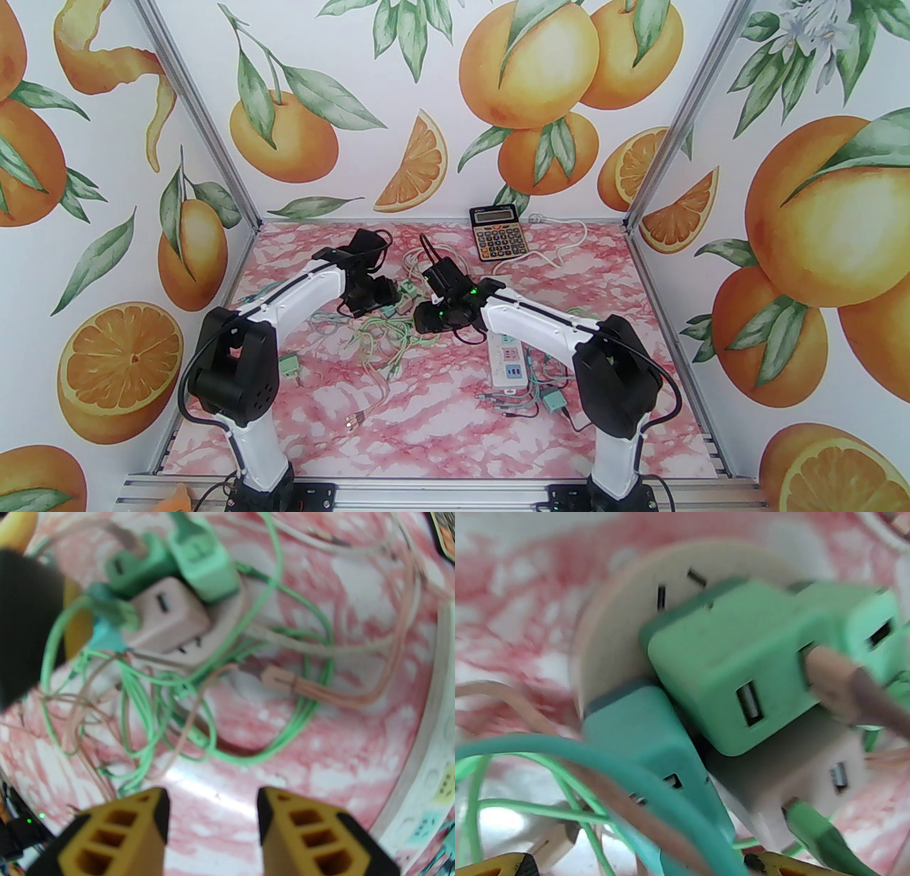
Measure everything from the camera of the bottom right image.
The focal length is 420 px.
Give the depth of the round socket at (618,609) relative to the camera.
A. 12.6cm B. 33.0cm C. 20.4cm D. 53.6cm
A
how much further is pixel (496,632) than pixel (753,632) from the cam
A. 4.3cm B. 2.3cm C. 0.7cm D. 1.3cm
A
What's the depth of pixel (809,778) in this frame?
A. 11.1cm B. 16.8cm C. 4.8cm D. 7.3cm
A
How far away does pixel (474,614) sit from the point where this was shot?
A. 19.8cm B. 13.6cm
B
At what distance from the camera does pixel (873,622) appear?
A. 22.7cm B. 10.6cm C. 48.7cm D. 5.0cm
B
How much distance separates the camera from pixel (844,658)?
A. 8.7cm B. 2.1cm C. 4.3cm
A
